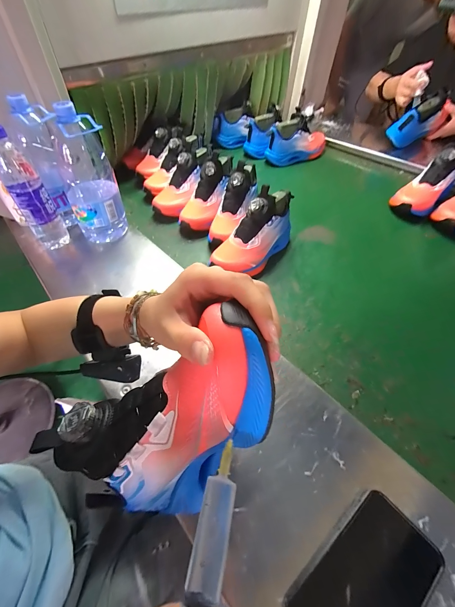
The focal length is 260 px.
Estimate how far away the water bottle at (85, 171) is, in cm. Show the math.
Opposite edges: (65, 100), (106, 243)
Physical span ≈ 30.1 cm
Apparent span = √((106 − 65)² + (243 − 100)²) = 149 px
Depth = focal length × physical span ÷ apparent span = 260 × 30.1 ÷ 149 = 52.5 cm
